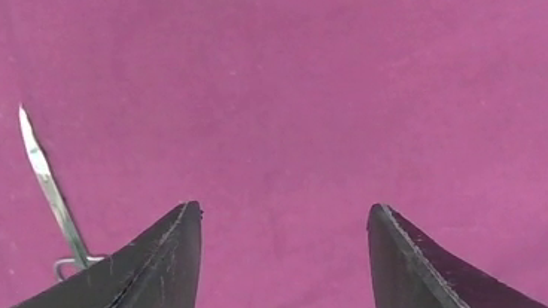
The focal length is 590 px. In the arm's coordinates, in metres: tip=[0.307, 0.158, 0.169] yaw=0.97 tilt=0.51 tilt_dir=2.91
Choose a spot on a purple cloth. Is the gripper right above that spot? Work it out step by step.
Purple cloth: pixel (292, 5)
Going straight down, the gripper lands at: (349, 62)
Offset right in the image ≈ -0.028 m
Offset up in the image ≈ 0.027 m
Image right, in the arm's axes = (cos(yaw), sin(yaw)) = (cos(0.97), sin(0.97)) = (0.565, 0.825)
Image up, in the arm's axes = (-sin(yaw), cos(yaw)) = (-0.825, 0.565)
Move = offset right × image right + offset up × image up = -0.028 × (0.565, 0.825) + 0.027 × (-0.825, 0.565) = (-0.038, -0.008) m
New position = tip + move = (0.307, 0.158) + (-0.038, -0.008) = (0.269, 0.150) m
Length of the move = √((-0.038)² + (-0.008)²) = 0.039 m
Lined up (within 0.02 m)? 0.039 ≥ 0.02, so no
